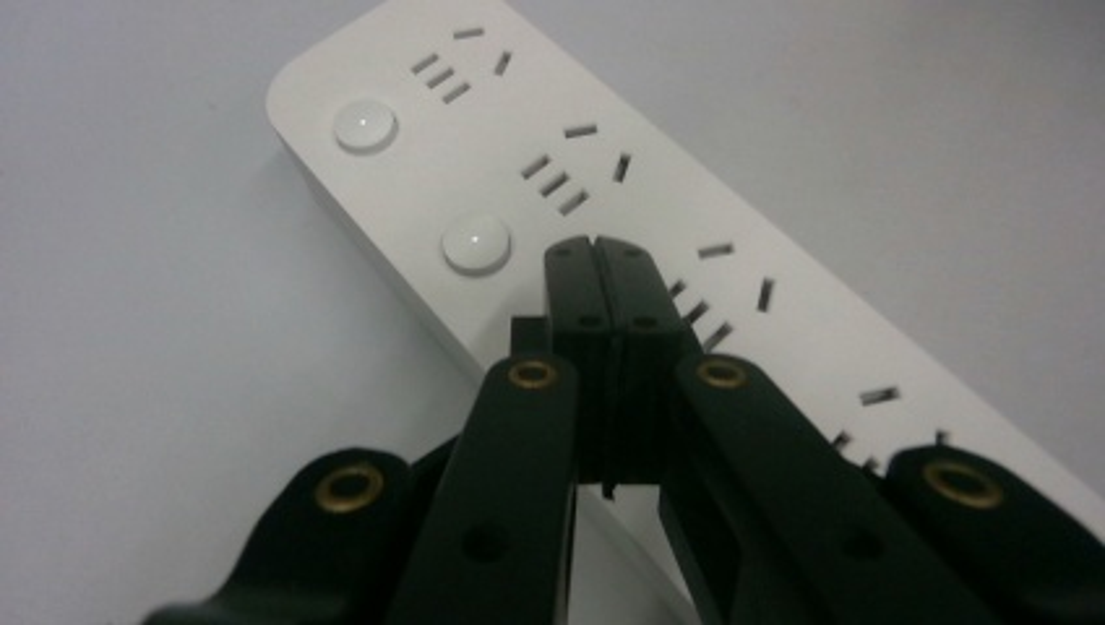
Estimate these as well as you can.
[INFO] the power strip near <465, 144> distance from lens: 5 inches
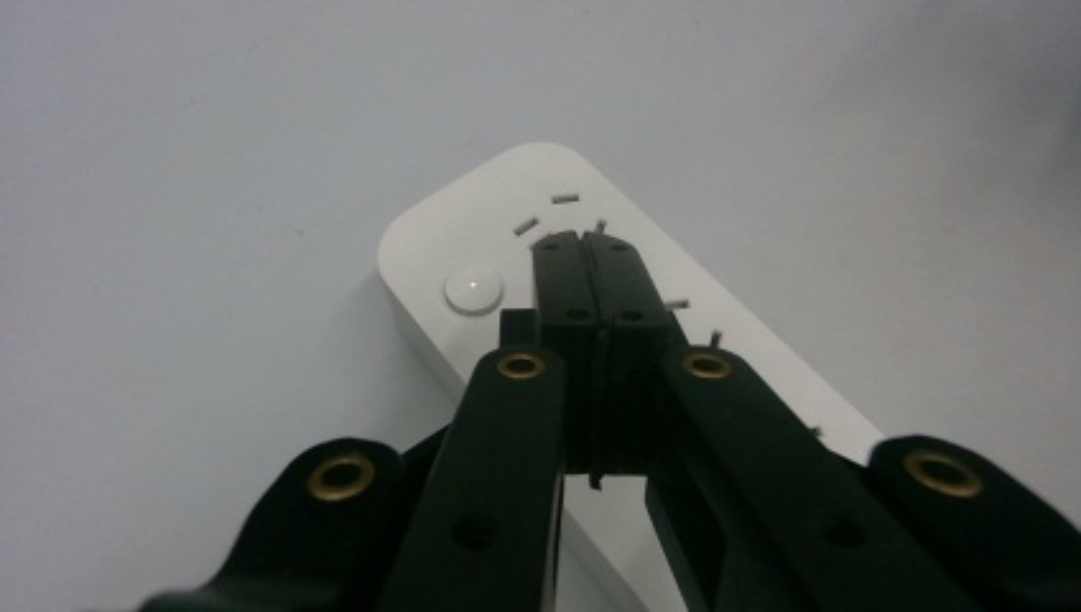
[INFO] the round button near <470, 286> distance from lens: 6 inches
